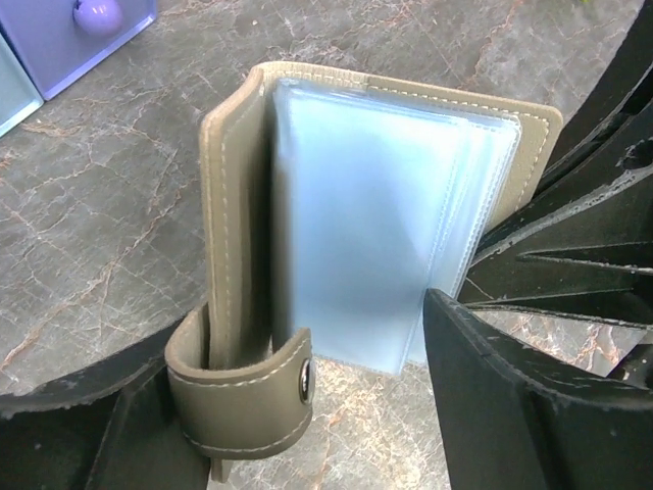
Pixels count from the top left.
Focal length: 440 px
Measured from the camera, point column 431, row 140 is 12.2cm away.
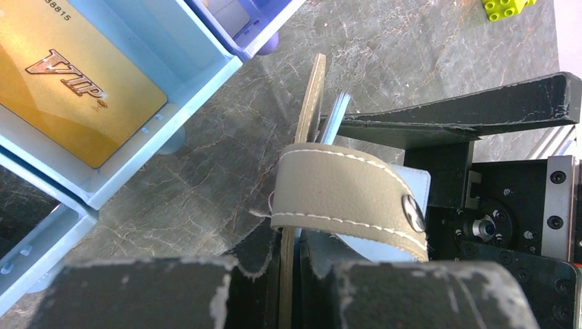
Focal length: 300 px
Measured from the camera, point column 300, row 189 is 8.4cm away.
